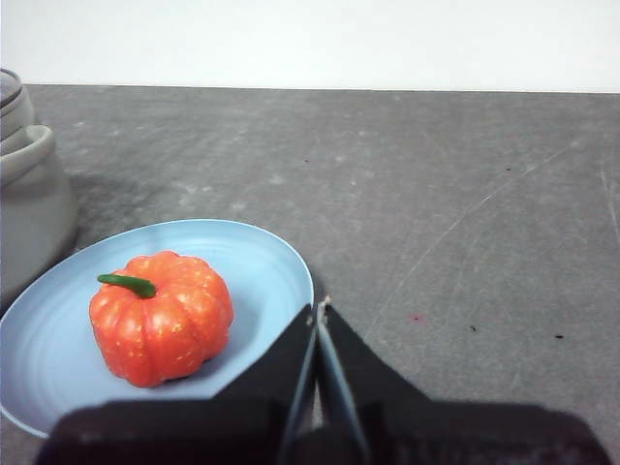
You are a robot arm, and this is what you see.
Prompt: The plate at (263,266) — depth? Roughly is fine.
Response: 0.34 m.

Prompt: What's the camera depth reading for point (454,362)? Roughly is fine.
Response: 0.27 m.

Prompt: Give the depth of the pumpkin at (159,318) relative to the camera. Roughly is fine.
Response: 0.24 m.

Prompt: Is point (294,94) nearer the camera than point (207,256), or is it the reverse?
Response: Point (207,256).

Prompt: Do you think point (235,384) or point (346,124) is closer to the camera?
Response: Point (235,384).

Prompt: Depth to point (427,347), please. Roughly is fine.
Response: 0.28 m.

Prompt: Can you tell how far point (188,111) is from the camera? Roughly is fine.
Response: 0.67 m.

